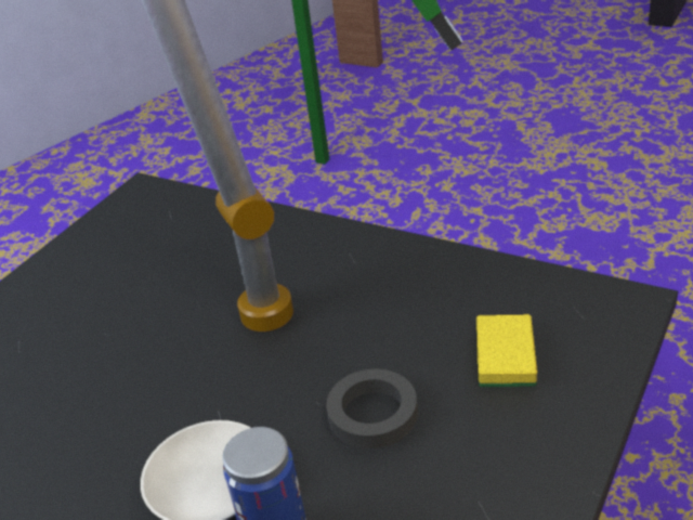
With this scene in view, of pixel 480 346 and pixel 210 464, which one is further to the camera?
pixel 480 346

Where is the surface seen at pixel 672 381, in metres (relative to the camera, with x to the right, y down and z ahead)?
(0.740, 0.276, 1.977)

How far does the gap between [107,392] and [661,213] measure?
1.803 m

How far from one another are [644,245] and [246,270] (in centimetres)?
150.4

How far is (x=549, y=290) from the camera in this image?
4.178 ft

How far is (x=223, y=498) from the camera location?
40.65 inches

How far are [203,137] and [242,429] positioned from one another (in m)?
0.363

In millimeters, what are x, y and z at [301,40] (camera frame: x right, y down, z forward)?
(-136, -662, 2655)

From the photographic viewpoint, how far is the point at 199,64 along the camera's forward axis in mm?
1029

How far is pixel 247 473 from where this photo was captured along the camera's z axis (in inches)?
34.20

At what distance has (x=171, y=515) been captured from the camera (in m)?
1.009

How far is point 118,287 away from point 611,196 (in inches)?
65.70

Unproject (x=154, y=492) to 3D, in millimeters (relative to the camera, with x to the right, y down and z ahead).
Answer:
(-225, 272, 1033)

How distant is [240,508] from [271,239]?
0.621 meters

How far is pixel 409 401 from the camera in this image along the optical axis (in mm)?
1097

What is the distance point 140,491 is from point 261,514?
231mm

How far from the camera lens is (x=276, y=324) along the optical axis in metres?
1.262

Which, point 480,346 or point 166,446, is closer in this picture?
point 166,446

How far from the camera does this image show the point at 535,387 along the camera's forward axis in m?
1.125

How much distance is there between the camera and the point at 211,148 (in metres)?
1.096
